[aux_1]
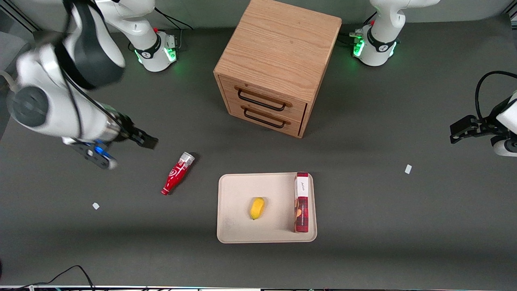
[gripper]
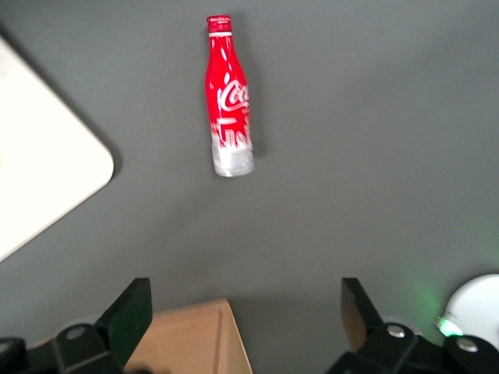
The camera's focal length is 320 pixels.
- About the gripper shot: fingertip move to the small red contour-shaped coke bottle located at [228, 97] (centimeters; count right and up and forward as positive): [-3.1, 11.1, 23.1]
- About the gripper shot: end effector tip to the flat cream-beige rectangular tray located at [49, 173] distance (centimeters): 39.3
